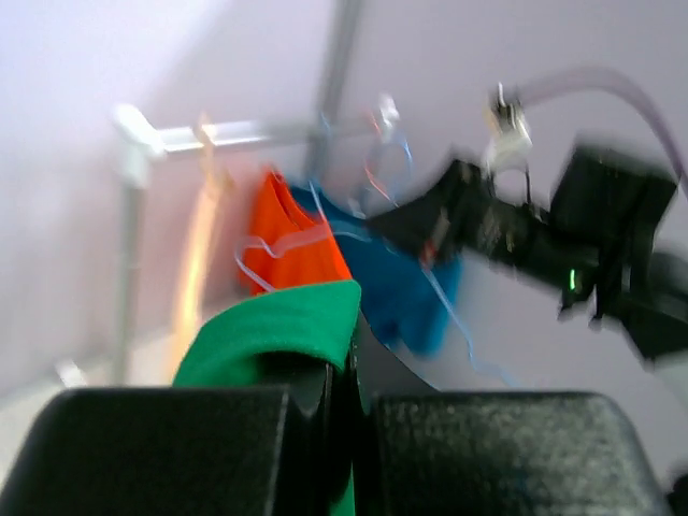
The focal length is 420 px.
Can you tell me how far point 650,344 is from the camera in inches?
12.28

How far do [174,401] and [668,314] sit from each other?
13.96 inches

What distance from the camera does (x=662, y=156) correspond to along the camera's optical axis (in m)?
0.558

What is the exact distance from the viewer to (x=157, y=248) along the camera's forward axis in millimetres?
752

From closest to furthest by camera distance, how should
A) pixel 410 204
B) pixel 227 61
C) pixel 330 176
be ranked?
pixel 410 204
pixel 227 61
pixel 330 176

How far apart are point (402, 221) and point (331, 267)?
0.927 ft

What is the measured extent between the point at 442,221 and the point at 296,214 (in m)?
0.457

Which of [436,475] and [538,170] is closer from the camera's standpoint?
[436,475]

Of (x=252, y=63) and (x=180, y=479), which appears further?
(x=252, y=63)

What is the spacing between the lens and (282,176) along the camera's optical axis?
863 millimetres

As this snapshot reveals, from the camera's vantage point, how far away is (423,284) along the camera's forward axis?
827 mm

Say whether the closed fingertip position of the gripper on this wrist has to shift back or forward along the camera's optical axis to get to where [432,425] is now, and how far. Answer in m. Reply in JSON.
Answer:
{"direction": "back", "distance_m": 0.117}

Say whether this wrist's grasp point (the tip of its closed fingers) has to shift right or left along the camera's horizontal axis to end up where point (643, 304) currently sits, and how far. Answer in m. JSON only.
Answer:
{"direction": "right", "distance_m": 0.214}

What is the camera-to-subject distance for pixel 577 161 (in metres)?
0.302

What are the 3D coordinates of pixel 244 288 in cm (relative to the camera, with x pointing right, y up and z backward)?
(-24.6, -6.5, -100.2)

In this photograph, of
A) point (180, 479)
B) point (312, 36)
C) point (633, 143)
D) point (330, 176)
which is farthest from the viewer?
point (330, 176)

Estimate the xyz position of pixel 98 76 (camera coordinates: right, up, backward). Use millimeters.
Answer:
(-324, 239, -539)

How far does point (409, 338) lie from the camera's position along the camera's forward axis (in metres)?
0.886

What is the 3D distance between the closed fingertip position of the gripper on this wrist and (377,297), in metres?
0.732

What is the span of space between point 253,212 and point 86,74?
0.404 meters

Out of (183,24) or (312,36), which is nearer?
(183,24)

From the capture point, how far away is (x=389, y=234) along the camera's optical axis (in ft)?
1.368

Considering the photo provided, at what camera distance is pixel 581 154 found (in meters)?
0.301

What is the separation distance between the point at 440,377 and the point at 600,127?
1.930 ft

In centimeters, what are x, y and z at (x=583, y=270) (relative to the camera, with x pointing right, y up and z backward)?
(18.1, -0.7, -32.1)

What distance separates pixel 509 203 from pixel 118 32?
0.525 meters

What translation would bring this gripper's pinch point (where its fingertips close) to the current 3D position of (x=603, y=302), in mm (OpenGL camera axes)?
(198, -14, -170)
